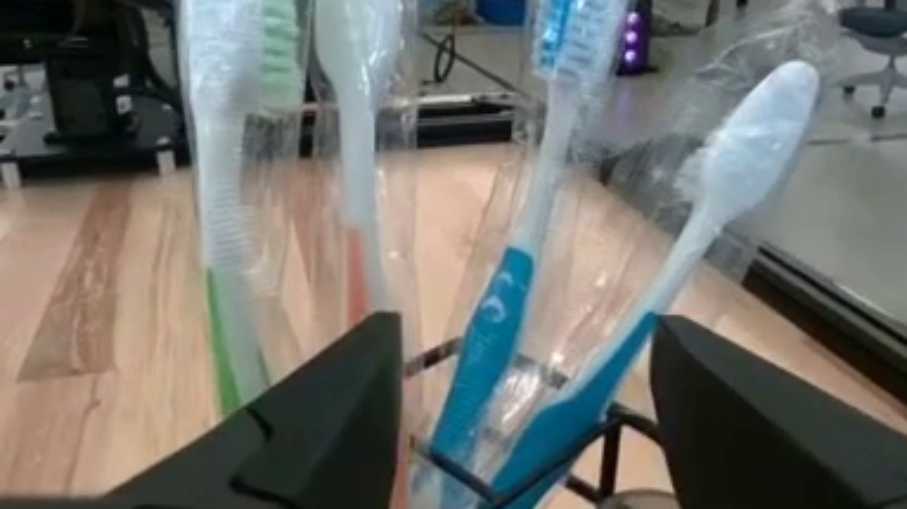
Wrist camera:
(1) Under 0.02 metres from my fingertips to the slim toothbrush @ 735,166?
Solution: no
